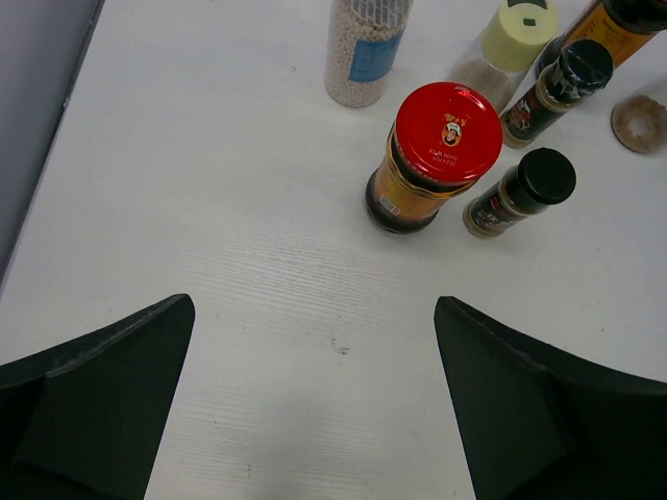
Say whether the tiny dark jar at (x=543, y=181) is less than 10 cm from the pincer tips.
no
